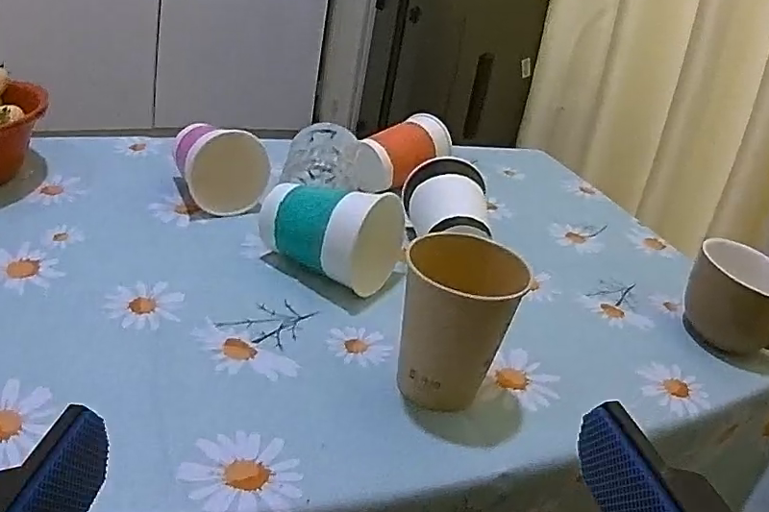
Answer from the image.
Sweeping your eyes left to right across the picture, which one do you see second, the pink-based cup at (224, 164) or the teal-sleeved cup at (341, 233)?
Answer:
The teal-sleeved cup
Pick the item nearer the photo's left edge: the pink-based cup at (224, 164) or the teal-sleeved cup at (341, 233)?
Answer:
The pink-based cup
